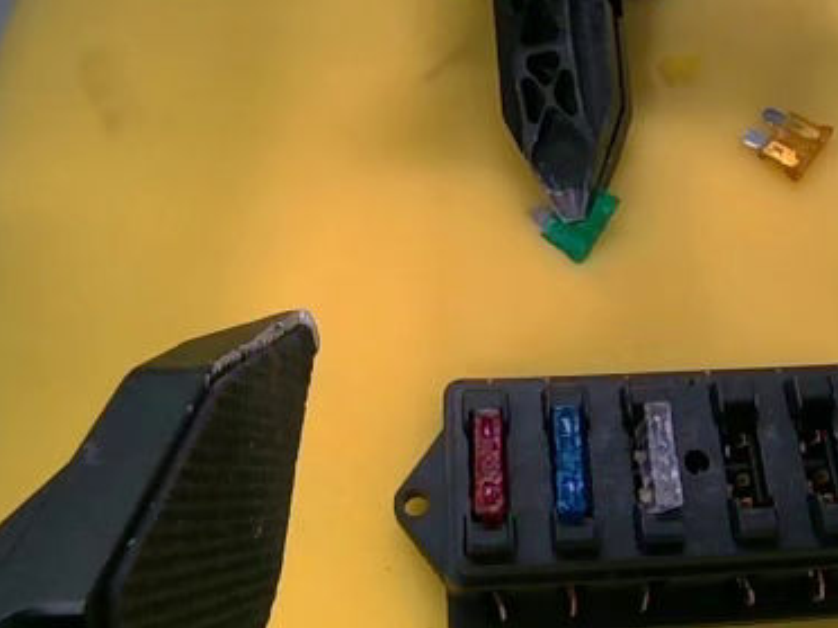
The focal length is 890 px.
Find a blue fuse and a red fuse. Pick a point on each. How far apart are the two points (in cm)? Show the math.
Blue fuse: pixel (571, 453), depth ≈ 16.3 cm
Red fuse: pixel (489, 482), depth ≈ 15.8 cm
Offset across the image ≈ 1.5 cm
Depth offset = 16.3 − 15.8 = 0.5 cm
Straight-line distance = √(offset across the image² + depth offset²) = √(1.5² + 0.5²) = 1.6 cm
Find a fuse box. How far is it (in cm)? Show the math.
Position in the image: (636, 503)
Edge pixels: (662, 375), (678, 626)
Size in the image = √((678 − 662)² + (626 − 375)²) = 252 px
Physical size ≈ 4.8 cm
Depth = focal length × physical size ÷ size in the image = 890 × 4.8 ÷ 252 = 17.0 cm
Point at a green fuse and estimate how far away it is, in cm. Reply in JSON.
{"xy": [575, 239], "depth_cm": 21.4}
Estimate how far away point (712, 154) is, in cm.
23.2
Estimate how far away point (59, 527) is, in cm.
6.0
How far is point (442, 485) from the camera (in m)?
0.180
